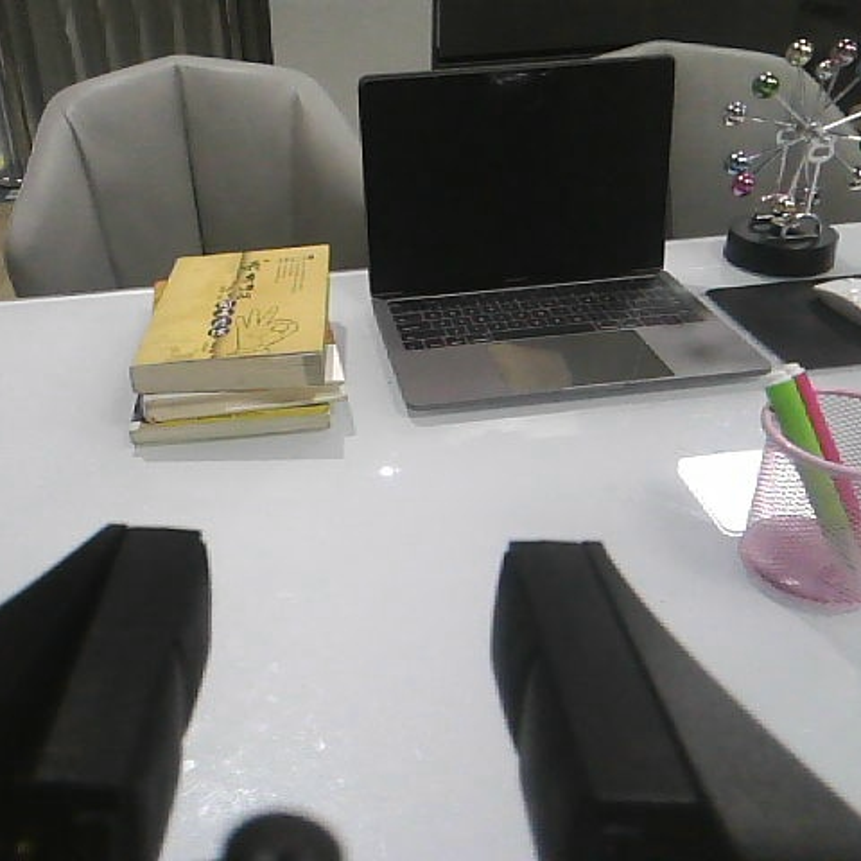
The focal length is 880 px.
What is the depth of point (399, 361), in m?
0.76
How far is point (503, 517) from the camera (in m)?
0.58
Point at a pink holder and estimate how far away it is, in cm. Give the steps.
Pixel: (831, 555)
Opposite edges: (819, 599), (855, 393)
Span in the image = √((855 − 819)² + (599 − 393)²) = 209 px
Real span ≈ 12.1 cm
Distance from the camera = focal length × real span ÷ span in the image = 880 × 12.1 ÷ 209 = 50.9 cm
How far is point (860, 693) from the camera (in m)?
0.45
